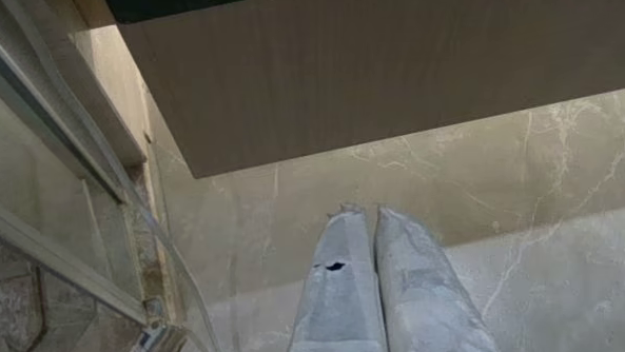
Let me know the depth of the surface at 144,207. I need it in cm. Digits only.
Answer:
62
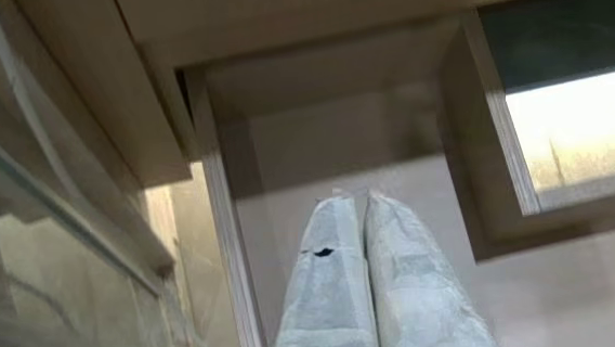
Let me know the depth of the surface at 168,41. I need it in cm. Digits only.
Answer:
52
